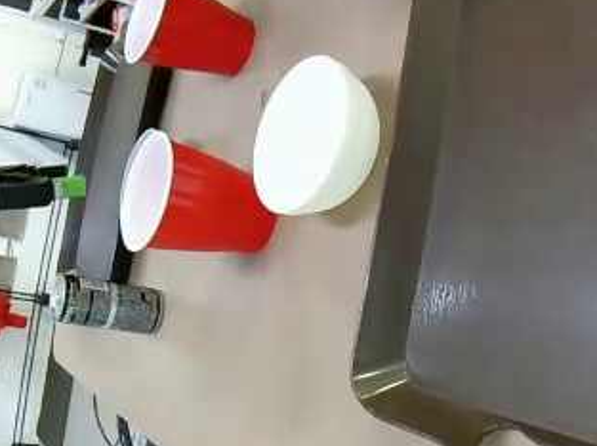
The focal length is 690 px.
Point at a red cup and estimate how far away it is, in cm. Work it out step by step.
Pixel: (185, 202)
Opposite edges: (197, 249), (199, 150)
Span in pixels = sqrt((199 - 197)^2 + (249 - 150)^2) = 99 px
Physical span: about 7.7 cm
Depth = focal length * physical span / span in pixels = 690 * 7.7 / 99 = 53.7 cm
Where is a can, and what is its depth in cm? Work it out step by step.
Pixel: (88, 304)
Opposite edges: (50, 296), (161, 312)
Span in pixels = sqrt((161 - 50)^2 + (312 - 296)^2) = 112 px
Physical span: about 12.0 cm
Depth = focal length * physical span / span in pixels = 690 * 12.0 / 112 = 73.9 cm
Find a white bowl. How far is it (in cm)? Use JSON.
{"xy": [317, 136], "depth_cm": 44.2}
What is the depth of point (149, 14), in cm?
61.5
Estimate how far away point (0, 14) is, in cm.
330.4
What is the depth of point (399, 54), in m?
0.457
